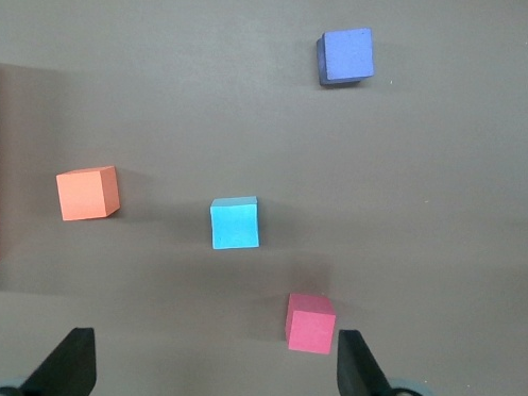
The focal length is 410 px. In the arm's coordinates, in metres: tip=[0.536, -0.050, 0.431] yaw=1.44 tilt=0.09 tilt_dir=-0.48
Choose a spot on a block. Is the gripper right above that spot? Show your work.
Block: pixel (88, 190)
Where the gripper would land: (246, 175)
Error right in the image ≈ -0.207 m
Error up in the image ≈ -0.007 m
Image right, in the arm's axes = (cos(yaw), sin(yaw)) = (cos(1.44), sin(1.44)) = (0.130, 0.991)
Image up, in the arm's axes = (-sin(yaw), cos(yaw)) = (-0.991, 0.130)
Move = error right × image right + error up × image up = -0.207 × (0.130, 0.991) + (-0.007) × (-0.991, 0.130) = (-0.020, -0.206) m
Goal = tip + move = (0.536, -0.050) + (-0.020, -0.206) = (0.516, -0.256) m
Length of the move = √((-0.020)² + (-0.206)²) = 0.207 m
Lined up (within 0.02 m)? 0.207 ≥ 0.02, so no
